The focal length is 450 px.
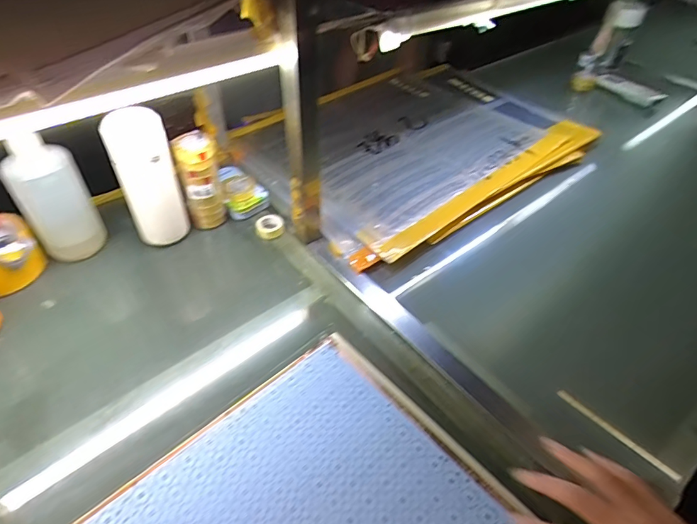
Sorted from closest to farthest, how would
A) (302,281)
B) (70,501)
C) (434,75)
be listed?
(70,501), (302,281), (434,75)

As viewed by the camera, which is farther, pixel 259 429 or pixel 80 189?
pixel 80 189

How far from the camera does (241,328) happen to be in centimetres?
54.5

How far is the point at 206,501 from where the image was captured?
409 millimetres

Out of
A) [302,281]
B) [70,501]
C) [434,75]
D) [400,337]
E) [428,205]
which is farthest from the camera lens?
[434,75]

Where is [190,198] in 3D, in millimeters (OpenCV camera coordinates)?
(-217, -88, 619)

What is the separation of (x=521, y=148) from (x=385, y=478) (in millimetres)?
624

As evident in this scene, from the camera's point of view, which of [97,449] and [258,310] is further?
[258,310]

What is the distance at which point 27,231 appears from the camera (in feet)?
1.870

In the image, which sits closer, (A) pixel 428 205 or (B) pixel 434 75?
(A) pixel 428 205

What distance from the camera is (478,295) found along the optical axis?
2.371 ft

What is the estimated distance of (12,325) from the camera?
562 millimetres

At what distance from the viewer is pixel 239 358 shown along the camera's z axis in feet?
1.683

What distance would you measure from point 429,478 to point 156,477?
25.7cm

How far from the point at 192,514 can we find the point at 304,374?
0.166 metres

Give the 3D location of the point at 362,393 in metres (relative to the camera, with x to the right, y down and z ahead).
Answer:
(0.015, 0.143, 0.490)

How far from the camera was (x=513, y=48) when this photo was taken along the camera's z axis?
868 millimetres

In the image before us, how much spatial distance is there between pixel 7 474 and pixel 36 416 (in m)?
0.064

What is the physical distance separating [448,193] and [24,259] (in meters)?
0.597

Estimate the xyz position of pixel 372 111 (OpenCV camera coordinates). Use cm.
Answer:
(4.9, -31.0, 92.8)

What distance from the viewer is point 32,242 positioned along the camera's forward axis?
0.556 meters

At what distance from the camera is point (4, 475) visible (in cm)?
41.7

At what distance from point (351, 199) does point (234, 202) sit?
17.7 cm
